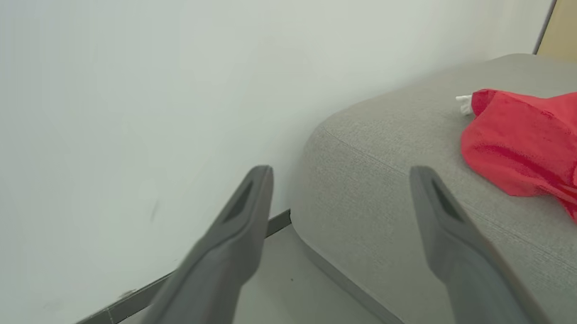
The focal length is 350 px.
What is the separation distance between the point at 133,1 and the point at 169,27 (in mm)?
50

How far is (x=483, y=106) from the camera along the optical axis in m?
0.431

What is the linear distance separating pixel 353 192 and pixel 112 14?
36.7 centimetres

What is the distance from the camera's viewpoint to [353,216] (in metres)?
0.510

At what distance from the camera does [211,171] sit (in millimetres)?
606

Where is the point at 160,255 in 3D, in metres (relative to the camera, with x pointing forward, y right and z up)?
(0.628, -0.205, -0.152)

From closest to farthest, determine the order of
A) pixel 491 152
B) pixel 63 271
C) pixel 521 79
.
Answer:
pixel 491 152 → pixel 63 271 → pixel 521 79

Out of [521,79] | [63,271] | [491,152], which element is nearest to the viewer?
[491,152]

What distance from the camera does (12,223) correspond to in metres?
0.450

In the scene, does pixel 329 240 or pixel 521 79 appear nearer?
pixel 329 240

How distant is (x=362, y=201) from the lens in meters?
0.492

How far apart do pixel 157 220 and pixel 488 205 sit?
47.9 centimetres

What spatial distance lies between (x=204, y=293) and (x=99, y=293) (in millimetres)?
599

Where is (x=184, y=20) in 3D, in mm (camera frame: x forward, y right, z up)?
(452, -130, 180)

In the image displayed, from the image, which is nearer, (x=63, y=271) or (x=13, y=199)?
(x=13, y=199)

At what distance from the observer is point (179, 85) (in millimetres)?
492

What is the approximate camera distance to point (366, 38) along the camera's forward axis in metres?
0.689

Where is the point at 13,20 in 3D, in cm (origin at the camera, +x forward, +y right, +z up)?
(35.3, -25.9, 13.5)

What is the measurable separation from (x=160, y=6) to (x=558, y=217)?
20.60 inches

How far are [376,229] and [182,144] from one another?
30.7 centimetres

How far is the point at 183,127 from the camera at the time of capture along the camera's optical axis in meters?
0.531

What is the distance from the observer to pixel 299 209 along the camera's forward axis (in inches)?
23.94

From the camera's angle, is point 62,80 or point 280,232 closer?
point 62,80
